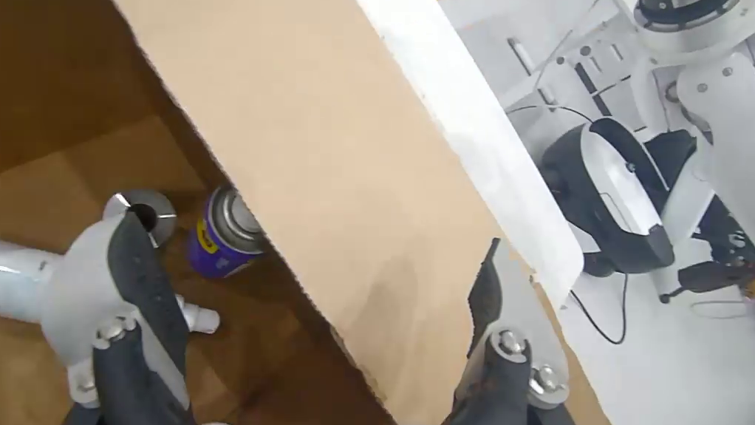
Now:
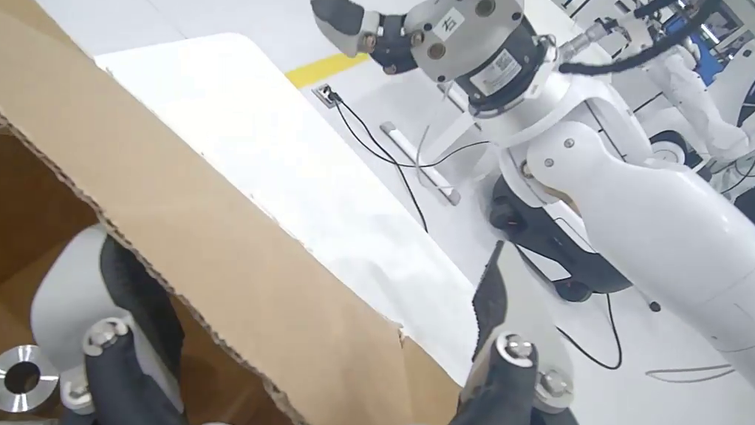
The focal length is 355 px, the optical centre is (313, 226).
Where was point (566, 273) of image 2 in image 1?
[597, 248]
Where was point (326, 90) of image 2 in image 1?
hidden
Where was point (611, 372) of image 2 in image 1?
[614, 346]
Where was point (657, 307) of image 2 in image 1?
[669, 298]
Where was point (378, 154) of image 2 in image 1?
hidden
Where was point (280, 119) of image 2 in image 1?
[425, 28]
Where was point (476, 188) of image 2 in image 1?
[528, 150]
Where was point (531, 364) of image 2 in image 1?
on the gripper
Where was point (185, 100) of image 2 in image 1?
out of view
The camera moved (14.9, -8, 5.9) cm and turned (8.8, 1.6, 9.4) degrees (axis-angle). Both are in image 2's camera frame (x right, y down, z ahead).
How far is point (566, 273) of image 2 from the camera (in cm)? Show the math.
Match in image 1: (597, 248)
Lens distortion: too large to triangulate
Depth by eye: about 157.3 cm
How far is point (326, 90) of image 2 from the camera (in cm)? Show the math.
Match in image 1: hidden, so can't triangulate
Depth by eye: about 159.2 cm
